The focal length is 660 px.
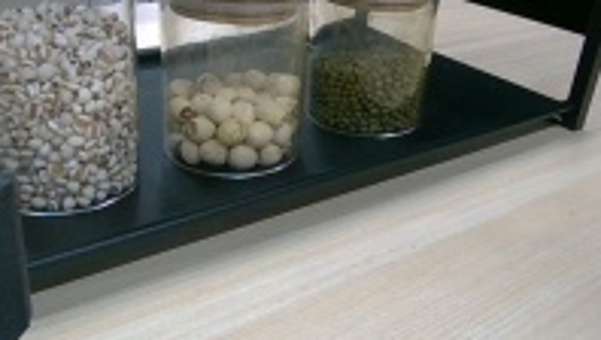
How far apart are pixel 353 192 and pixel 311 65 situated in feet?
0.31

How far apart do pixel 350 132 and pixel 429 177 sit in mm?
50

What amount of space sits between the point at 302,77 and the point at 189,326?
136mm

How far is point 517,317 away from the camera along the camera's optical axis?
232 mm

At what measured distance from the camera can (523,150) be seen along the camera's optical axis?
1.207ft

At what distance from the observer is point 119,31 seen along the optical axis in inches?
9.47

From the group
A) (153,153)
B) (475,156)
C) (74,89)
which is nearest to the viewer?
(74,89)

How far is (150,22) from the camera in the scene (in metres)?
0.56

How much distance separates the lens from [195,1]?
0.27 metres

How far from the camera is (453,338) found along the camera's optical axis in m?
0.22

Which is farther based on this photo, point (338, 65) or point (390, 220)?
point (338, 65)

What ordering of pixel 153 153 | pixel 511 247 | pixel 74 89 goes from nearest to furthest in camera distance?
1. pixel 74 89
2. pixel 511 247
3. pixel 153 153

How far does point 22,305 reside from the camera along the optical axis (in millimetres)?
91

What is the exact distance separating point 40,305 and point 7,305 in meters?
0.14

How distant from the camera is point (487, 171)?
340 millimetres

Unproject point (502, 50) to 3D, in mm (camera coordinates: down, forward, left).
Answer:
(-102, 560, -171)

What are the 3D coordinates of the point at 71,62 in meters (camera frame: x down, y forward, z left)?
(-0.038, 0.231, 0.082)

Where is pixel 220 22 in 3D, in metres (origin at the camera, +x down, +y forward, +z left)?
(-0.061, 0.268, 0.033)

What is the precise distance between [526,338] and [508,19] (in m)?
0.53

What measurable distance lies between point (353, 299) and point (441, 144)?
0.12 m

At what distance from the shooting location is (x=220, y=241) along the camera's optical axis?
261mm

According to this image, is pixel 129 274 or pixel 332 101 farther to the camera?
pixel 332 101

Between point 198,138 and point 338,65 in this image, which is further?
point 338,65
